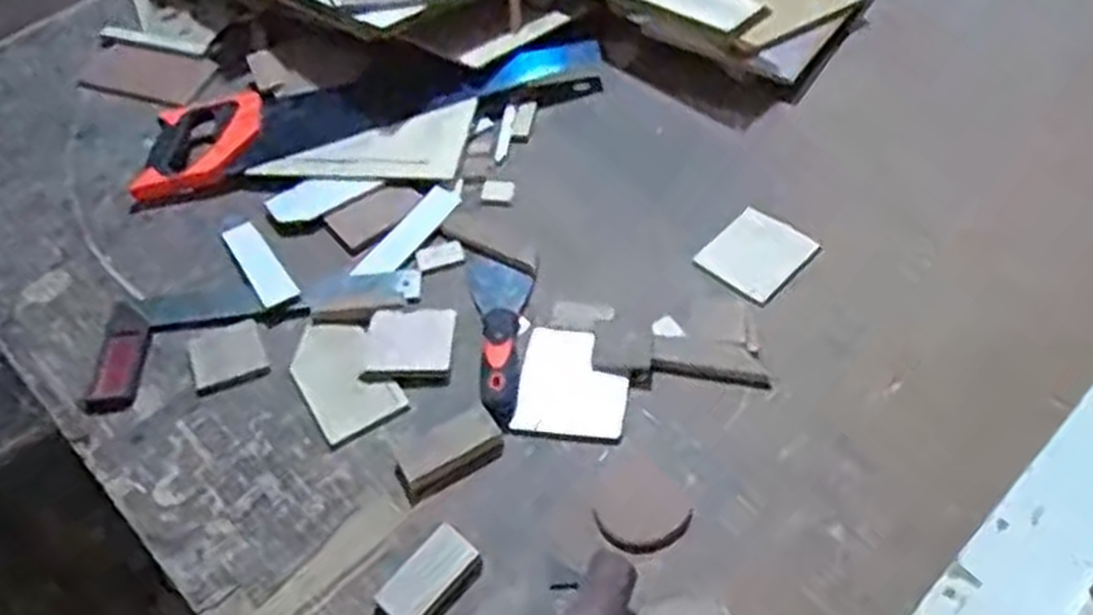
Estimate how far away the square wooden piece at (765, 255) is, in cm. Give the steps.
Endpoints: (693, 262), (820, 246)
Actual size: about 12.3 cm
Apparent size = sqrt((820 - 693)^2 + (262 - 246)^2) = 128 px
Focal length: about 940 px
Depth = focal length * actual size / apparent size = 940 * 12.3 / 128 = 90.3 cm
